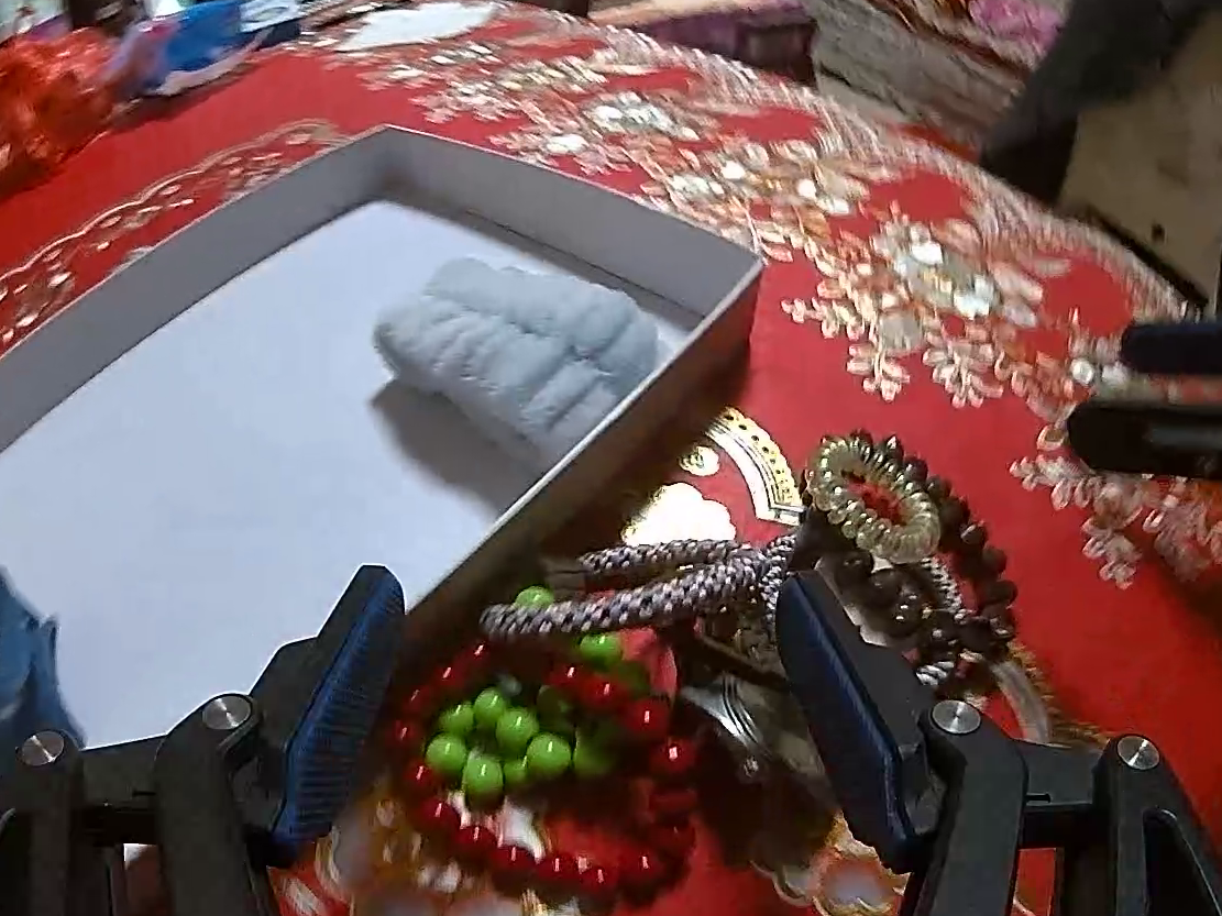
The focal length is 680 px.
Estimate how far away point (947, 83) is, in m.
2.021
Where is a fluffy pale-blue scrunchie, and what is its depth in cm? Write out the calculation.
Location: (520, 349)
Endpoints: (467, 418), (568, 274)
Apparent size = sqrt((568 - 467)^2 + (418 - 274)^2) = 176 px
Physical size ≈ 5.1 cm
Depth = focal length * physical size / apparent size = 680 * 5.1 / 176 = 19.7 cm
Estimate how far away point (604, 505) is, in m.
0.189
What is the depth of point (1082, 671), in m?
0.141
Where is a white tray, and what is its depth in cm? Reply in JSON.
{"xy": [713, 343], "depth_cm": 19.9}
